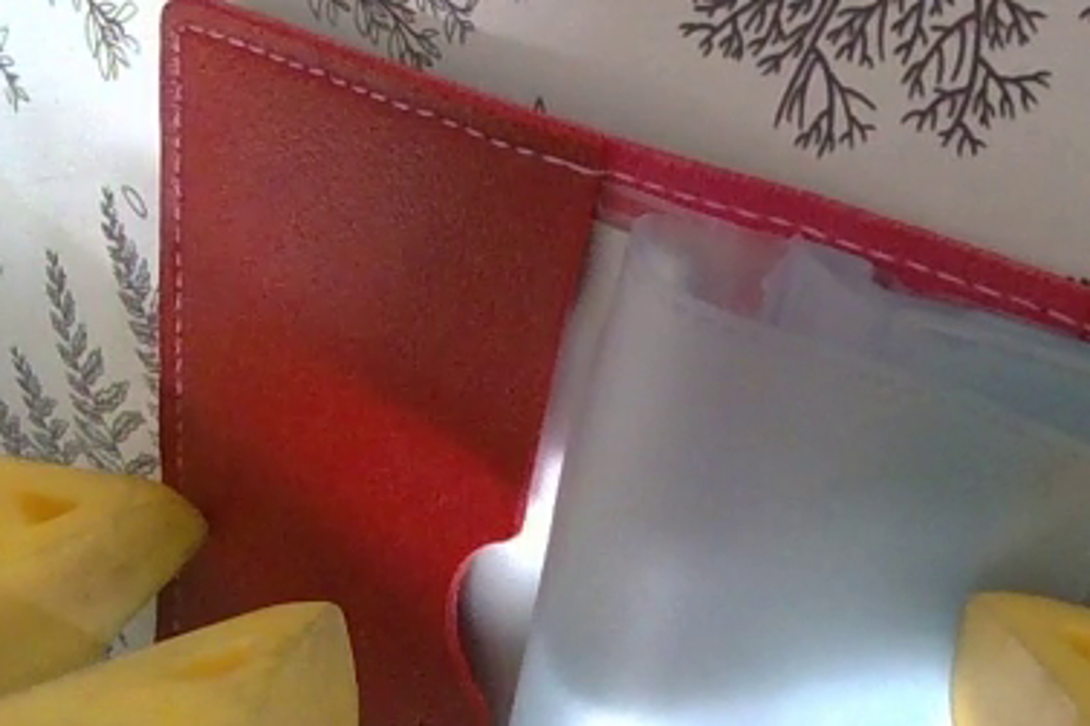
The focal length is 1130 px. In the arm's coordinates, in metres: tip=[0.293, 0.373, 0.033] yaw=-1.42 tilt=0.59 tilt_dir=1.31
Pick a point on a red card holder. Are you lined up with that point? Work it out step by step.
Red card holder: at (380, 227)
Where the gripper would land: (705, 599)
Gap right in the image ≈ -0.038 m
Gap up in the image ≈ 0.030 m
Image right, in the arm's axes = (cos(yaw), sin(yaw)) = (cos(-1.42), sin(-1.42)) = (0.150, -0.989)
Image up, in the arm's axes = (-sin(yaw), cos(yaw)) = (0.989, 0.150)
Move = gap right * image right + gap up * image up = -0.038 * (0.150, -0.989) + 0.030 * (0.989, 0.150) = (0.024, 0.042) m
New position = tip + move = (0.293, 0.373) + (0.024, 0.042) = (0.317, 0.415) m
Length of the move = sqrt(0.024^2 + 0.042^2) = 0.048 m
Lined up (within 0.02 m)? 0.048 >= 0.02, so no
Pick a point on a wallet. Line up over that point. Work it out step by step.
Wallet: at (837, 420)
Where the gripper would land: (705, 599)
Gap right in the image ≈ 0.011 m
Gap up in the image ≈ 0.019 m
Image right, in the arm's axes = (cos(yaw), sin(yaw)) = (cos(-1.42), sin(-1.42)) = (0.150, -0.989)
Image up, in the arm's axes = (-sin(yaw), cos(yaw)) = (0.989, 0.150)
Move = gap right * image right + gap up * image up = 0.011 * (0.150, -0.989) + 0.019 * (0.989, 0.150) = (0.020, -0.008) m
New position = tip + move = (0.293, 0.373) + (0.020, -0.008) = (0.313, 0.365) m
Length of the move = sqrt(0.020^2 + (-0.008)^2) = 0.022 m
Lined up before moving (within 0.02 m)? 0.022 >= 0.02, so no
